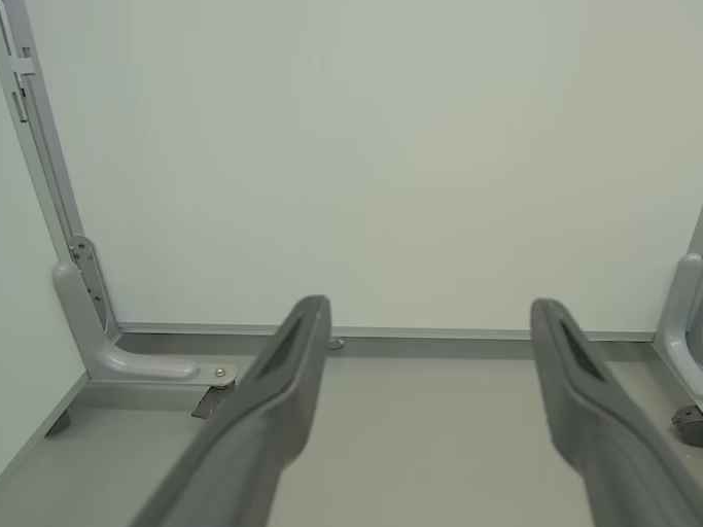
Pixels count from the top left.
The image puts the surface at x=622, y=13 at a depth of 24.3 inches.
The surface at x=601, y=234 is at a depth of 29.7 inches.
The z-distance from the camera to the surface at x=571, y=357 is 3.4 inches.
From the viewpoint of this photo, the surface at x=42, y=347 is 26.8 inches away.
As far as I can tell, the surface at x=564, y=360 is 3.4 inches from the camera.
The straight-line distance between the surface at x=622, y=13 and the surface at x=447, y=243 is 15.2 inches.
